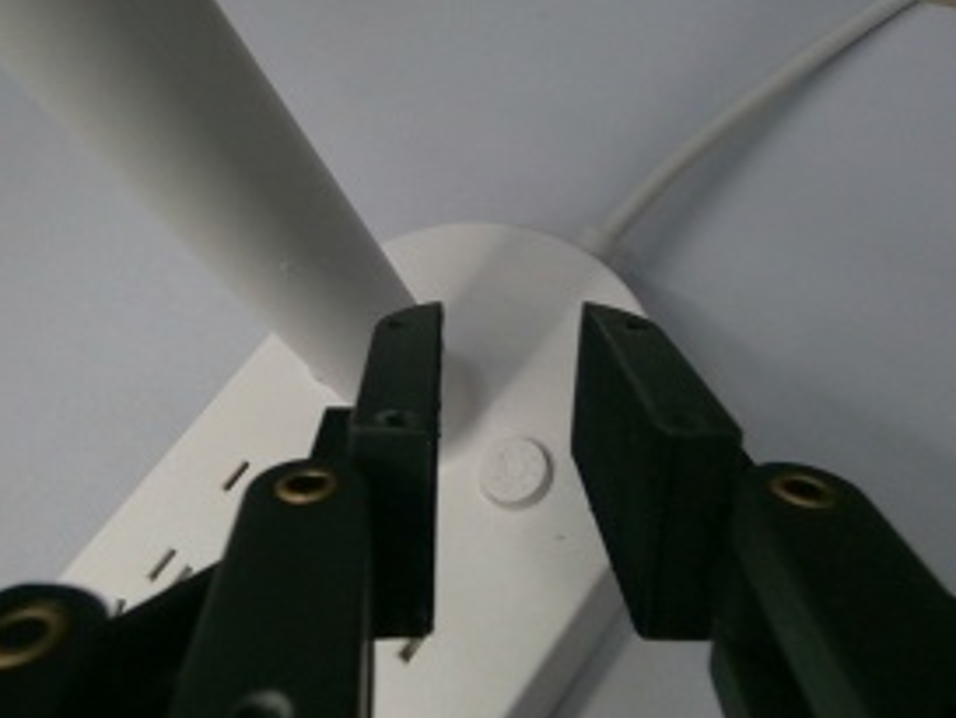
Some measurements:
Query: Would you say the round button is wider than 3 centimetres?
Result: no
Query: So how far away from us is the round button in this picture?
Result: 14.8 centimetres
